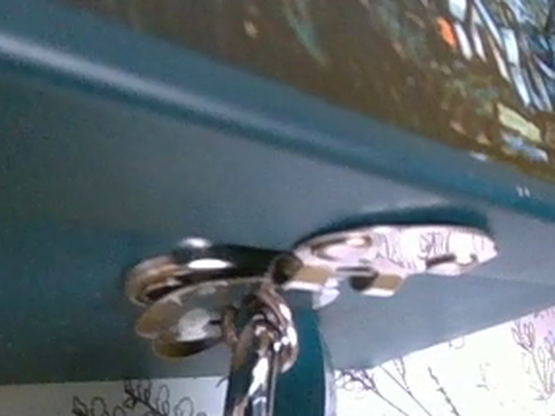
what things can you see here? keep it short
shiny metal hardware, teal surface, patterned white material
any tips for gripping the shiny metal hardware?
grip gently, it's slippery and may swivel
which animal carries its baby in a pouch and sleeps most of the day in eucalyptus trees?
a koala
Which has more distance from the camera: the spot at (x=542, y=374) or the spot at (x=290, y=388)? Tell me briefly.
Probably the spot at (x=542, y=374).
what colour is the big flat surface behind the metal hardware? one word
teal
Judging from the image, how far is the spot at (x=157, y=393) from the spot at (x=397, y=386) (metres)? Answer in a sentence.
I get 0.062 meters.
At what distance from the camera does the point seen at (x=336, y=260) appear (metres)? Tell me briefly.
Around 0.067 meters.
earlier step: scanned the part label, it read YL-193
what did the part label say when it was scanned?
YL-193
